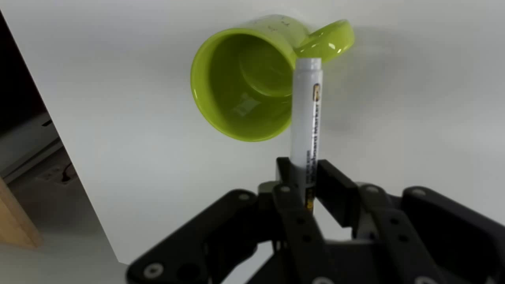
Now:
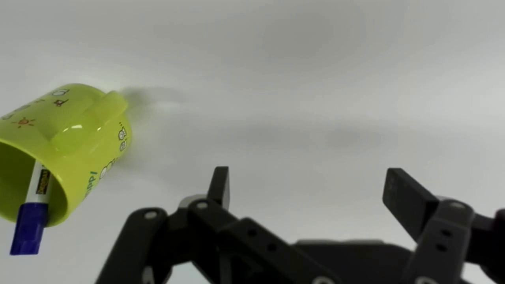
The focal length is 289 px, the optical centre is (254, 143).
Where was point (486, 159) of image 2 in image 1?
out of view
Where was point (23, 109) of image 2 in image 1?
[262, 21]
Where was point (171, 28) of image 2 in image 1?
out of view
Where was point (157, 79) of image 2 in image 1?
[371, 15]
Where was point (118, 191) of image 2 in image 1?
[275, 141]
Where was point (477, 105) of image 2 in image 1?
out of view
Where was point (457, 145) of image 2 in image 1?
out of view
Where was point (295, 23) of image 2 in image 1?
out of view
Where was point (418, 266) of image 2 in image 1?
on the gripper
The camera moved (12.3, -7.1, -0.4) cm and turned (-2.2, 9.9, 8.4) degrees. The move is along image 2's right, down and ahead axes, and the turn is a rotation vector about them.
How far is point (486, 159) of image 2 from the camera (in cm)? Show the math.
Match in image 1: out of view, so can't triangulate
Depth ≈ 25.9 cm
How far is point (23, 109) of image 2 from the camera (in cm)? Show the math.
Match in image 1: (262, 21)
Lens distortion: small
Without the rotation = (262, 21) rotated by (2.2, -9.9, -8.4) degrees = (192, 10)
Shift in x = 192 - 23 = 169 px
Pixels from centre = 192 - 254 = -62 px
Depth = (focal length · move right - pixels from centre · move ahead) / shift = (289 · 12.3 - (-62) · (-0.4)) / 169 = (3554.7 - 24.8) / 169 = 3529.9 / 169 = 20.9 cm
